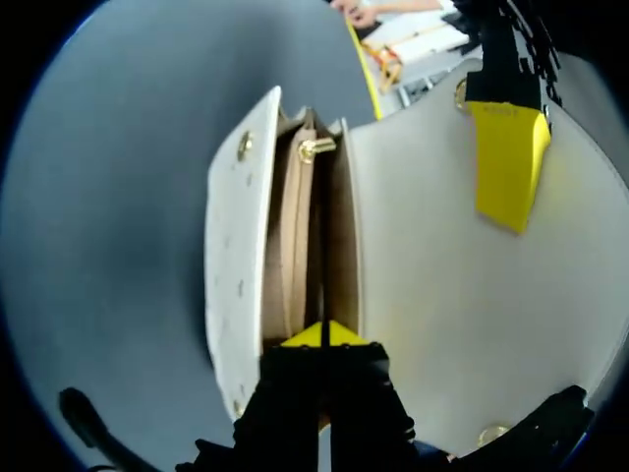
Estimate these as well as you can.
Along the viewing direction, how far away is pixel <377, 84> in m? Just the number. Answer: 2.193
Is pixel <353, 66> set back farther from the camera than pixel <194, 283>? Answer: Yes
For this photo, is pixel <190, 153> or pixel <250, 91> closer to the camera? Answer: pixel <190, 153>
